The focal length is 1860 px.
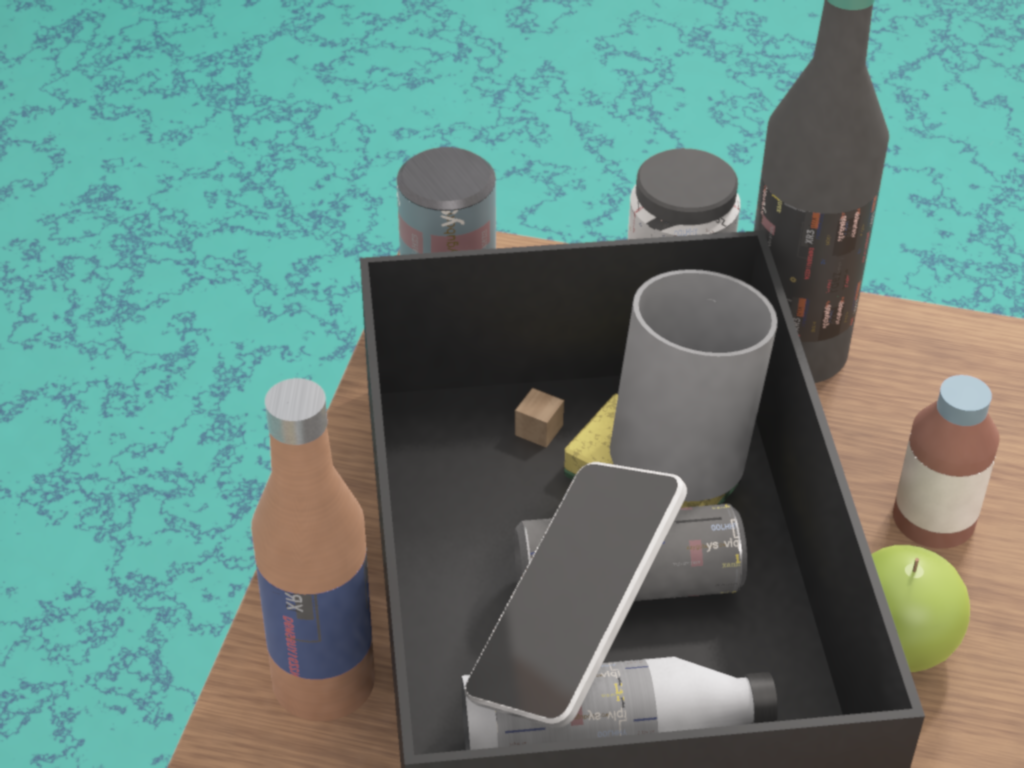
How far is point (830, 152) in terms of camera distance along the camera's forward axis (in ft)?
3.71

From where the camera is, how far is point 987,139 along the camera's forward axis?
2.88 meters

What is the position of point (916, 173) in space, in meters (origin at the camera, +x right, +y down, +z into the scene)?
(0.614, -0.320, 2.816)

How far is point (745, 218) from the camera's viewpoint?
8.975ft

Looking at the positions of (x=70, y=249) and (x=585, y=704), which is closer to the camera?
(x=585, y=704)

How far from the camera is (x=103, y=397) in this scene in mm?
2457

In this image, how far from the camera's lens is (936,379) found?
127.0 cm

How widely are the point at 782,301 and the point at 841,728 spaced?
314 mm

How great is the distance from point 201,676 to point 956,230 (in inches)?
50.99

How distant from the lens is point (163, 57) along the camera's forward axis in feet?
9.89

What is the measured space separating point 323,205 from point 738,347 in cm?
166.9

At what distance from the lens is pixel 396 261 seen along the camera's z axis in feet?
3.84

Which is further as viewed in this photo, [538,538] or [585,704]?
[538,538]

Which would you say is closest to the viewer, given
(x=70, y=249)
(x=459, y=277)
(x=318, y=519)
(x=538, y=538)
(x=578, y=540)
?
(x=318, y=519)

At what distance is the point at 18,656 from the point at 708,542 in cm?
128.2

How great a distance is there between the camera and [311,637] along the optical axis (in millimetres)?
1009

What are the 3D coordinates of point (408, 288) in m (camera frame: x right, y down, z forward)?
(-0.066, -0.061, 1.187)
